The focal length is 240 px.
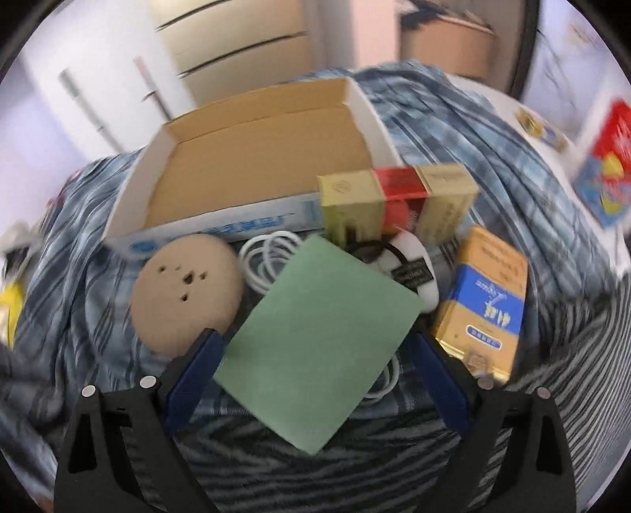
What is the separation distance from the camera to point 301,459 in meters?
0.09

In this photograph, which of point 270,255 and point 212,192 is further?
point 212,192

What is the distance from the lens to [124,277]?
7.04 inches

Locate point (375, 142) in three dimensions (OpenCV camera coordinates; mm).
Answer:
(49, -98, 174)

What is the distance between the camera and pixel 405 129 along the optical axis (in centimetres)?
21.3

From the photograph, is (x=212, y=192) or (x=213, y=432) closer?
(x=213, y=432)

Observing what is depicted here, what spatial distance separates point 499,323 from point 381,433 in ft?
0.28

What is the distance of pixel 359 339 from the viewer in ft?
0.35

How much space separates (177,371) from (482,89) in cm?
54.3

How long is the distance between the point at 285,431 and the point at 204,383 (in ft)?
0.15

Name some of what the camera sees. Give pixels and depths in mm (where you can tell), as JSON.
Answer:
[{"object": "round tan sponge", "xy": [185, 292], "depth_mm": 124}, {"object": "coiled white cable", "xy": [268, 261]}, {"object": "open cardboard tray", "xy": [252, 158], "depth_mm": 216}]

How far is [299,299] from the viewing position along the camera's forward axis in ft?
0.39

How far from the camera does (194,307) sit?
4.72 inches

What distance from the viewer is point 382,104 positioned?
9.28 inches

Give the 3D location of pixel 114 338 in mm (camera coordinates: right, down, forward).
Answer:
(-172, 65, 148)

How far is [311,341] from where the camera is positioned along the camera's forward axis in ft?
0.36

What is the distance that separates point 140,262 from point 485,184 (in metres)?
0.32

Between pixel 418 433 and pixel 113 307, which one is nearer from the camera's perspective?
pixel 418 433
